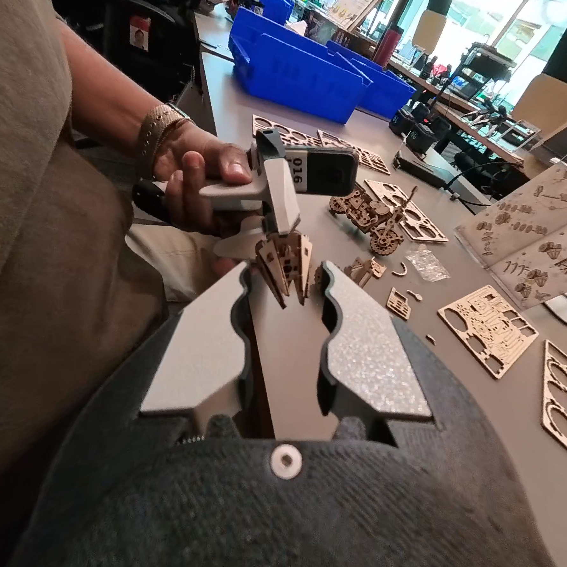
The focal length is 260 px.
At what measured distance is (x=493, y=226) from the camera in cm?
42.9

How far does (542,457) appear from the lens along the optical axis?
0.231 meters

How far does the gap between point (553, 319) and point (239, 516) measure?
57.4 centimetres

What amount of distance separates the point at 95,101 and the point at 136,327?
234 mm

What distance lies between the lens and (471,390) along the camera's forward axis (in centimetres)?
25.1

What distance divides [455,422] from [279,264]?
94mm

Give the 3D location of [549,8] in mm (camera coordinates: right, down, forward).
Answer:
(4692, -4863, 4460)

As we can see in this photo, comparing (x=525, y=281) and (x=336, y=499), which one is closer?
(x=336, y=499)

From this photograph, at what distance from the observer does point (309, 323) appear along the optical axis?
0.234m

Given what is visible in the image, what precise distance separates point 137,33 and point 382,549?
4.326ft

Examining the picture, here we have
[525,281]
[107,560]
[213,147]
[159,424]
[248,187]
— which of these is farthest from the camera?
[525,281]

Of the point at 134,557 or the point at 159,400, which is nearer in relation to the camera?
the point at 134,557

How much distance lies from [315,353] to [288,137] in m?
0.424

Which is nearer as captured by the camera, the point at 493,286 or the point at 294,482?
the point at 294,482

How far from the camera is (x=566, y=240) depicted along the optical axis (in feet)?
1.221

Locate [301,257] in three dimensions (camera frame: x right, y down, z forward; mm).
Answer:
(9, -13, 132)

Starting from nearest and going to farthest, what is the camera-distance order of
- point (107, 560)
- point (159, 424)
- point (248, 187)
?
point (107, 560), point (159, 424), point (248, 187)

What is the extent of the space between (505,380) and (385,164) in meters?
0.500

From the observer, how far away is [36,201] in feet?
0.551

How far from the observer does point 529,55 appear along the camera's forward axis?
182.19 inches

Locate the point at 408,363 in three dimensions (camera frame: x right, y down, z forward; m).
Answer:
(0.037, 0.023, 0.074)

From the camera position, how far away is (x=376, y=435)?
0.065 metres

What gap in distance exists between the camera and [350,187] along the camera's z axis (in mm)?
259
